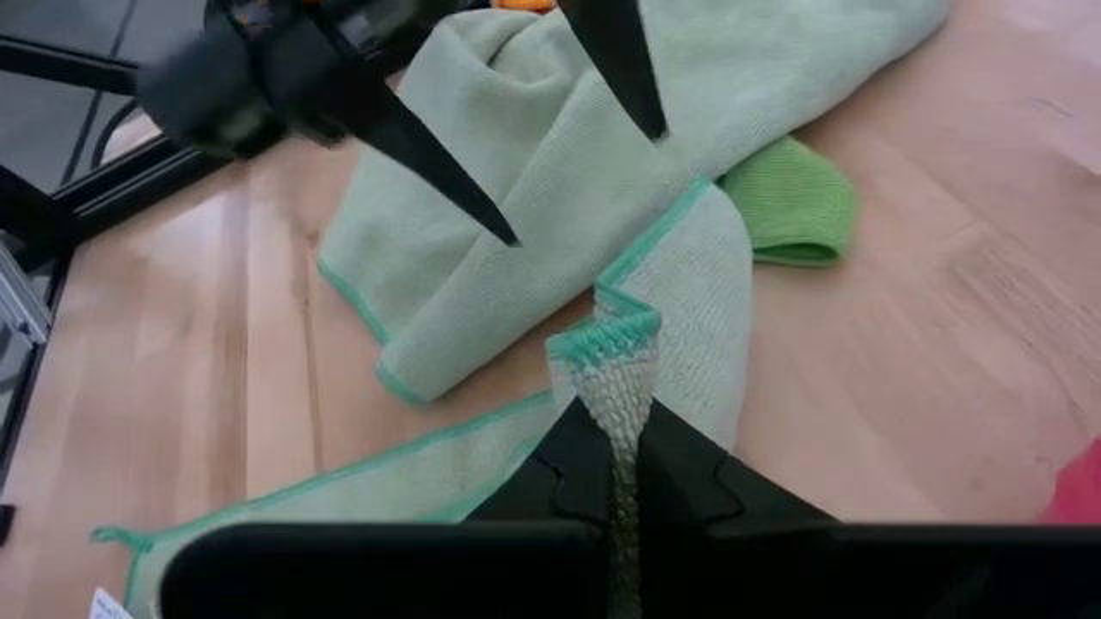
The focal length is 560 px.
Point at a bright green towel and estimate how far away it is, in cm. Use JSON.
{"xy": [793, 195], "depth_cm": 25.6}
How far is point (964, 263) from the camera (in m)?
0.231
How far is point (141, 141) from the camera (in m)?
0.528
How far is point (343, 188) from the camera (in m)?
0.406
